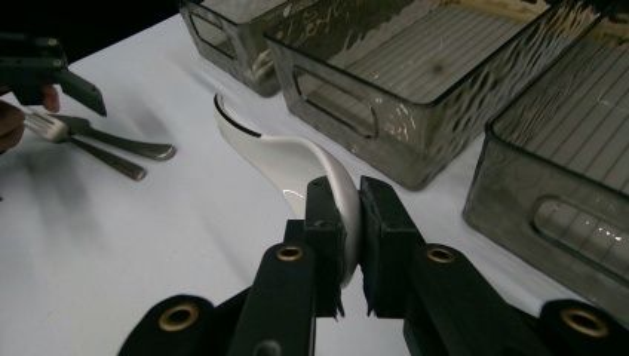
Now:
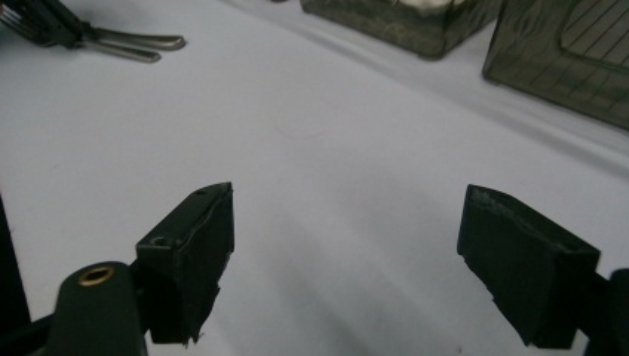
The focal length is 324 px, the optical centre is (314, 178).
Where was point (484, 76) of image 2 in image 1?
[465, 219]
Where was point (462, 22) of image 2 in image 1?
[443, 155]
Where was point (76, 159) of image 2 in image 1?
[67, 305]
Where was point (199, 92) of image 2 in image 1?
[185, 221]
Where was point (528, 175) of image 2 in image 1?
out of view
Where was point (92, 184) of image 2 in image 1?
[80, 341]
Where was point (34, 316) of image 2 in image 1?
out of view
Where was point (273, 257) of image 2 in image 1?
out of view
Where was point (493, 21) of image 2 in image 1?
[479, 136]
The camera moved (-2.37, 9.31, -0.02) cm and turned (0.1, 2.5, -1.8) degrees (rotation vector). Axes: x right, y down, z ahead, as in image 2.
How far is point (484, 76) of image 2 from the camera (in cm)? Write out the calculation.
Same point in image 1: (465, 219)
Lens distortion: small
Corrected for the turn = (465, 219) rotated by (-0.1, -2.5, 1.8) degrees = (447, 223)
Parallax in y = 223 - 76 = 147 px
Pixels from centre = 223 - 178 = 45 px
Depth = (focal length * move down - pixels from centre * move ahead) / parallax = (324 * 9.31 - 45 * (-0.02)) / 147 = (3016.44 - (-0.9)) / 147 = 3017.34 / 147 = 20.5 cm
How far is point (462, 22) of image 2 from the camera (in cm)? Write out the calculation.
Same point in image 1: (443, 155)
Lens distortion: small
Corrected for the turn = (443, 155) rotated by (-0.1, -2.5, 1.8) degrees = (428, 160)
Parallax in y = 160 - 22 = 138 px
Pixels from centre = 160 - 178 = -18 px
Depth = (focal length * move down - pixels from centre * move ahead) / parallax = (324 * 9.31 - (-18) * (-0.02)) / 138 = (3016.44 - 0.36) / 138 = 3016.08 / 138 = 21.9 cm
